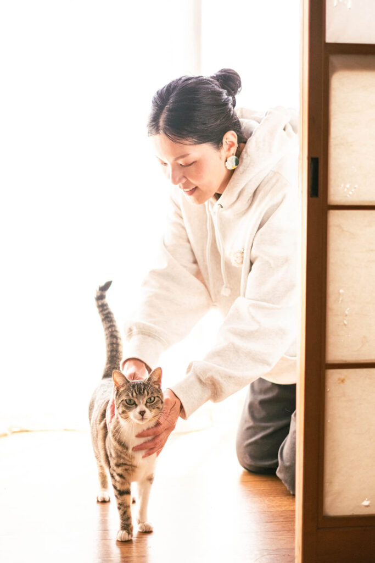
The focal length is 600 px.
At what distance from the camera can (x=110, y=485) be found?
207cm

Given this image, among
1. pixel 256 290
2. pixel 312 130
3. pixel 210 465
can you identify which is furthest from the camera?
pixel 210 465

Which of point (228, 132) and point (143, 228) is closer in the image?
point (228, 132)

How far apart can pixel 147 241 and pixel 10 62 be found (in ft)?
3.09

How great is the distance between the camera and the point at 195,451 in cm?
243

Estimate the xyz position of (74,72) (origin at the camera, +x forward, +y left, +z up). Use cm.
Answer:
(257, 48, 89)

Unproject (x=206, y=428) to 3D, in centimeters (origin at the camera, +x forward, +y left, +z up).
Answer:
(274, -8, -67)

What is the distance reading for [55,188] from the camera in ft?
8.49

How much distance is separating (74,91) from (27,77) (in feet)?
0.66

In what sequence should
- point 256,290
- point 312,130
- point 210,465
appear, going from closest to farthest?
point 312,130
point 256,290
point 210,465

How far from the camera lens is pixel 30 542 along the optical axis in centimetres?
162

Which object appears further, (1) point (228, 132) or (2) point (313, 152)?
(1) point (228, 132)

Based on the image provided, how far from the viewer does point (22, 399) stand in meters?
2.65

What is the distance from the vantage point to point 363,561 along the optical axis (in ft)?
4.63

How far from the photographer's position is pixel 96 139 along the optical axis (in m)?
2.61

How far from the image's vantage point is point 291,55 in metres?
2.57

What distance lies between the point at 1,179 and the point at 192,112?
120cm

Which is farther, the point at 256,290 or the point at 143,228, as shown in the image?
the point at 143,228

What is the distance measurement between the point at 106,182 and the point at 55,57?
566 mm

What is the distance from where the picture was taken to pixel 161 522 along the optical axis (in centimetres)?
175

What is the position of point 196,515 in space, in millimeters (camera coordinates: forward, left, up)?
(1794, -28, -697)

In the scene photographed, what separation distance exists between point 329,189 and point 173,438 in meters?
1.60

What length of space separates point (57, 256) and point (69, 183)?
0.32m
